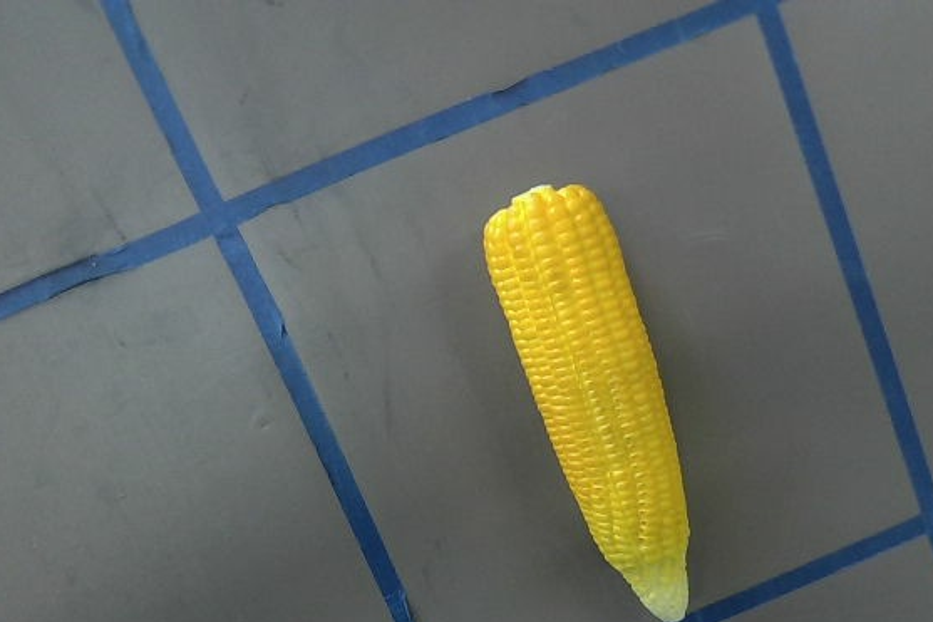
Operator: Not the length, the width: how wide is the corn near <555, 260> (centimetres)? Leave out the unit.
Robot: 4.8
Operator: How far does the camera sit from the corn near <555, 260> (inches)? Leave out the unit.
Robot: 11.1
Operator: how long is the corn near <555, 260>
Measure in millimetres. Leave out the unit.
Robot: 183
